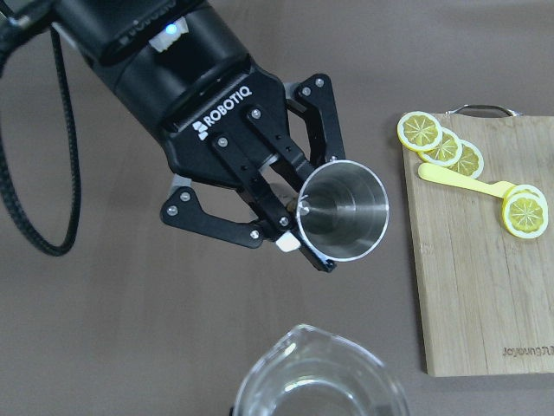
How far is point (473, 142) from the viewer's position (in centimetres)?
53.1

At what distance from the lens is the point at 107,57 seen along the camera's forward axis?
0.193 m

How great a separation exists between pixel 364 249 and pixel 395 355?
319mm

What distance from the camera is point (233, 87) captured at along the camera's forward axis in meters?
0.231

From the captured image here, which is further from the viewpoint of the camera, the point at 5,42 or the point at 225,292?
the point at 225,292

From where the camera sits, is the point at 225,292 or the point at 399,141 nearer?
the point at 225,292

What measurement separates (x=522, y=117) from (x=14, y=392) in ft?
2.307

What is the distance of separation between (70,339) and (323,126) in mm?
375

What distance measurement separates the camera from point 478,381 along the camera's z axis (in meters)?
0.463

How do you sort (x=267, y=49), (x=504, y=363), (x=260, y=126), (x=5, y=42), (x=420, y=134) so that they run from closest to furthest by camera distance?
(x=5, y=42), (x=260, y=126), (x=504, y=363), (x=420, y=134), (x=267, y=49)

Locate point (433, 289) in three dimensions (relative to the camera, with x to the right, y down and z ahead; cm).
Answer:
(18.3, 9.8, 47.2)

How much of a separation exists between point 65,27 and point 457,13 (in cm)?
60.8

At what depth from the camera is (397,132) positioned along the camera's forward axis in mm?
522

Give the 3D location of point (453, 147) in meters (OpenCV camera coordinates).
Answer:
(0.226, -0.076, 0.516)

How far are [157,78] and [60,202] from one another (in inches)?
13.56

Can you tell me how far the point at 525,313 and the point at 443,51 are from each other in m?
0.377

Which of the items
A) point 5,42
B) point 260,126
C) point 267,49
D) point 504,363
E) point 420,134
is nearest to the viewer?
point 5,42

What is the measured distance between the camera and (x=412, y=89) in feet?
1.860

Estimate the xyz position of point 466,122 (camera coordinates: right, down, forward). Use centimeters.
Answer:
(25.3, -11.3, 53.9)

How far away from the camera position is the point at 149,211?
486 mm

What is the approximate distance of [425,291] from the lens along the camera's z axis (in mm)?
472

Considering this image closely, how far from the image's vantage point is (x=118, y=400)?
0.426 metres

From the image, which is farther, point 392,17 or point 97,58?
point 392,17
